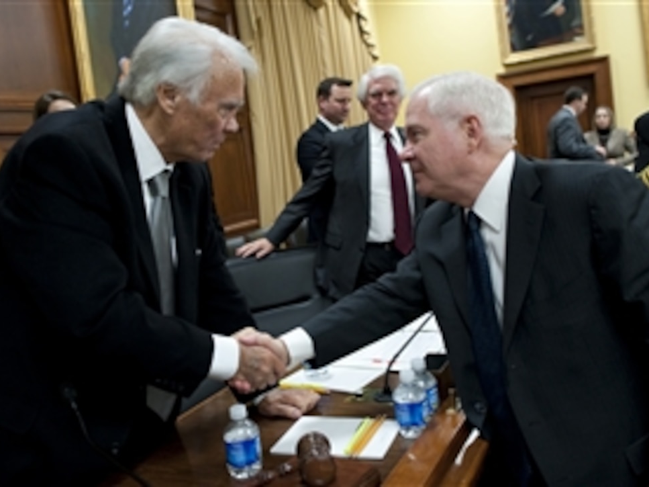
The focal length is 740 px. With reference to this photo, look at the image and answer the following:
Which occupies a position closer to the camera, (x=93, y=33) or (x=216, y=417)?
(x=216, y=417)

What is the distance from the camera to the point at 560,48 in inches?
376

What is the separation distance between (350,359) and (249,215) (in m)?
4.79

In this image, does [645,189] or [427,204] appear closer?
[645,189]

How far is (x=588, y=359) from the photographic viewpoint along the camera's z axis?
1.56 m

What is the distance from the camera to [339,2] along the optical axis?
8.51m

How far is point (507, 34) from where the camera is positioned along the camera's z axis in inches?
382

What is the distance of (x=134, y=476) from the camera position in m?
1.33

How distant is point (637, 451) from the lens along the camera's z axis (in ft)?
5.16

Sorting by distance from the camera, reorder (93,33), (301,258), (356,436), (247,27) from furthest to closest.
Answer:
(247,27)
(93,33)
(301,258)
(356,436)

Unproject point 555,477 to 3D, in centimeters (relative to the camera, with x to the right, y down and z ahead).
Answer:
(49, 49, 156)

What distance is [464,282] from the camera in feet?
5.54

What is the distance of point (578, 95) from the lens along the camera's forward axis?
7.87 meters

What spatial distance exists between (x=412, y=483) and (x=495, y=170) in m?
0.74

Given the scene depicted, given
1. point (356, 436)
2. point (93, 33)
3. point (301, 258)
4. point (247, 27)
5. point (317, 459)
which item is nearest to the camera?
point (317, 459)

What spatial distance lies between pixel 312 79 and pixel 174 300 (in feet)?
20.2

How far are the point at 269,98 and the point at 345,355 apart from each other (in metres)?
5.40

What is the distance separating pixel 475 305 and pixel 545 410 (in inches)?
10.5

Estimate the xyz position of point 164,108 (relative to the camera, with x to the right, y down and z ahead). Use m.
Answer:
(-0.34, -0.29, 1.58)

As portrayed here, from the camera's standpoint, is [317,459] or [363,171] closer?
[317,459]

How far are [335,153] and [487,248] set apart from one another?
2.01 metres

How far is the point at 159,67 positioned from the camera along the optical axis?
156 centimetres

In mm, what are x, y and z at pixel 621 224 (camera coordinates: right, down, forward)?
(589, -39, 1469)
